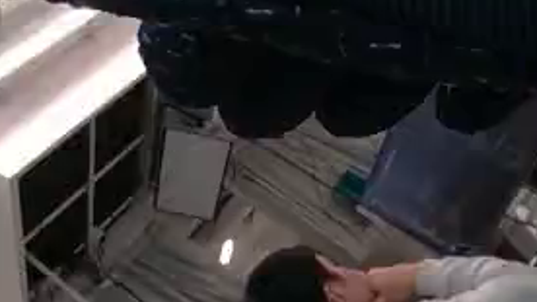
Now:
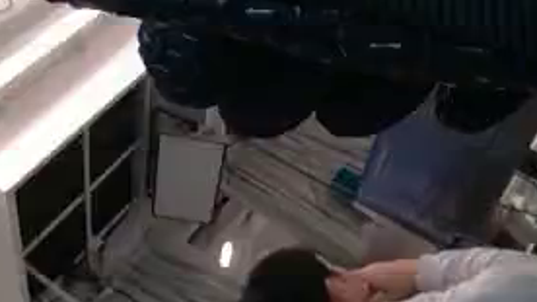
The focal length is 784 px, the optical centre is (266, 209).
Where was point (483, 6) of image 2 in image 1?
on the gripper
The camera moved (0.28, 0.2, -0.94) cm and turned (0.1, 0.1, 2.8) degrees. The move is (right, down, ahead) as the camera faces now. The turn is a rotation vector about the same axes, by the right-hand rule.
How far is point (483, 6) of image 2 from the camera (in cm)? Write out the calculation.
Same point in image 1: it moves with the camera, so can't triangulate
Estimated depth ≈ 6.1 cm
